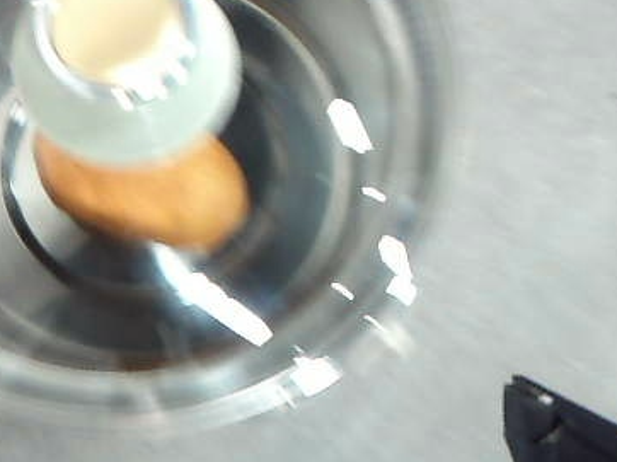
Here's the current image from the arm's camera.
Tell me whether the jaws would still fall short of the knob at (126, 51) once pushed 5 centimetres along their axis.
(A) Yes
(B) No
(A) Yes
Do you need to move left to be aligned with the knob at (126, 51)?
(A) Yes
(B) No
(A) Yes
